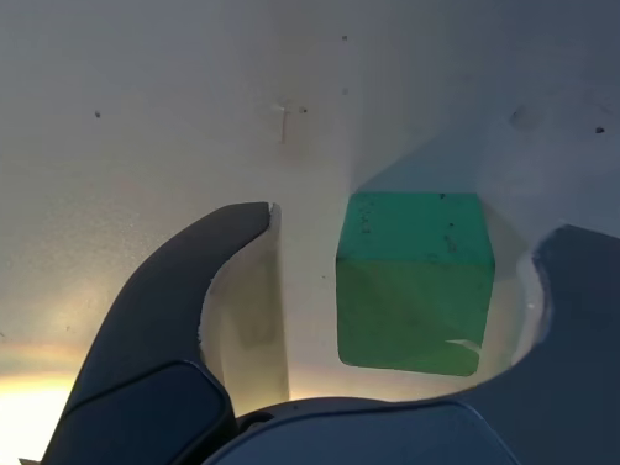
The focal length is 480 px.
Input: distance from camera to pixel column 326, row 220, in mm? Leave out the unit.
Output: 166
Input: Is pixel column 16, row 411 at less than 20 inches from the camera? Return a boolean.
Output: True
